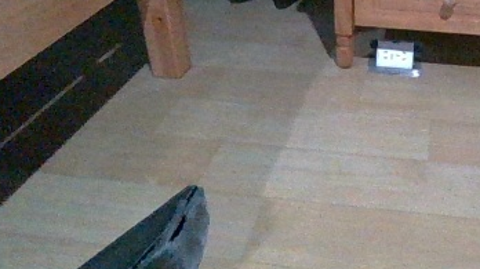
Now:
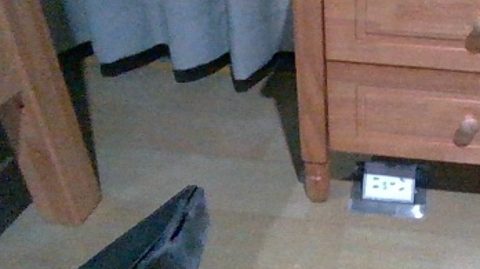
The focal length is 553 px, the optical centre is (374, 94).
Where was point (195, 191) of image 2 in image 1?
on the gripper
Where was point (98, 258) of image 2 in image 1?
on the gripper
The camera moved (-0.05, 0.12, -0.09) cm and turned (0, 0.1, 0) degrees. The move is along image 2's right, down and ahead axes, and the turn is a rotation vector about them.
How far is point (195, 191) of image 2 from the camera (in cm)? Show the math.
Match in image 1: it moves with the camera, so can't triangulate
Depth ≈ 9.8 cm
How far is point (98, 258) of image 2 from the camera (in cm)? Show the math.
Match in image 1: it moves with the camera, so can't triangulate
Depth ≈ 7.9 cm
